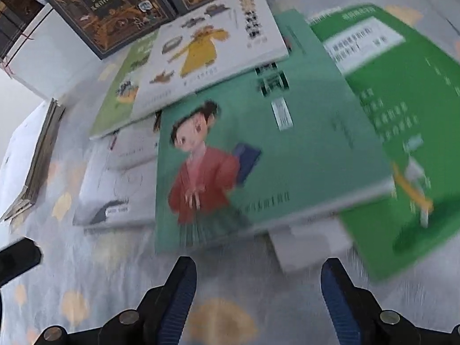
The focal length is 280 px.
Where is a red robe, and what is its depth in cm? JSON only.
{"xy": [217, 170], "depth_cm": 18.7}
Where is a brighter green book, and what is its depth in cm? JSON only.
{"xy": [454, 146], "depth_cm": 13.7}
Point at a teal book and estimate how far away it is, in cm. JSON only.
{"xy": [279, 144], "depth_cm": 17.3}
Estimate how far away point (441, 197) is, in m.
0.132
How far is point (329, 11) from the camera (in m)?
0.243
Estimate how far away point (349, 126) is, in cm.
15.8
